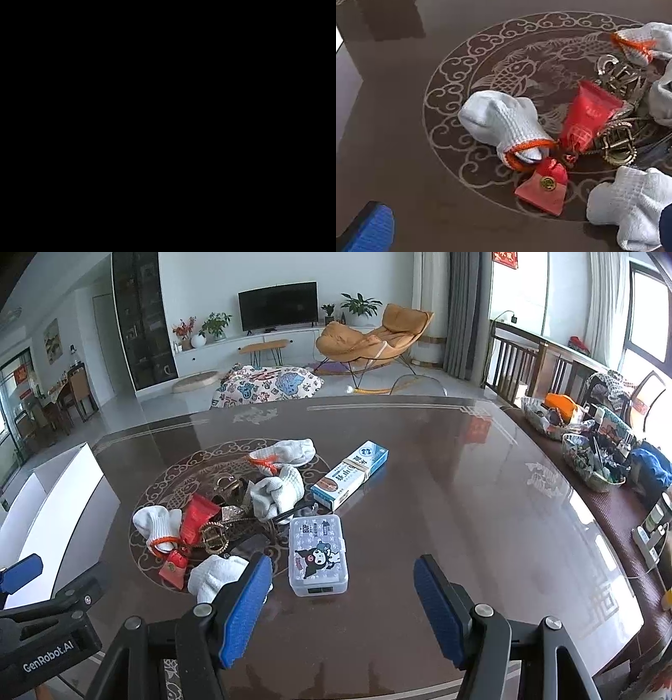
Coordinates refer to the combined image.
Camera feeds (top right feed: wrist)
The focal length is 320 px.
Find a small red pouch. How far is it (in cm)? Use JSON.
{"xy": [545, 186], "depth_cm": 26.2}
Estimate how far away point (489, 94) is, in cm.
30.1
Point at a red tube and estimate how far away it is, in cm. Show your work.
Position in the image: (586, 117)
Edge pixels: (566, 151), (603, 89)
Size in the image = √((603 − 566)² + (151 − 89)²) = 72 px
Actual size ≈ 6.4 cm
Distance = focal length × actual size ÷ size in the image = 320 × 6.4 ÷ 72 = 28.4 cm
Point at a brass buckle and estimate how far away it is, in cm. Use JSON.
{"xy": [617, 142], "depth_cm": 26.4}
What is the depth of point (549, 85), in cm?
36.9
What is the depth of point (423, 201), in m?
0.281
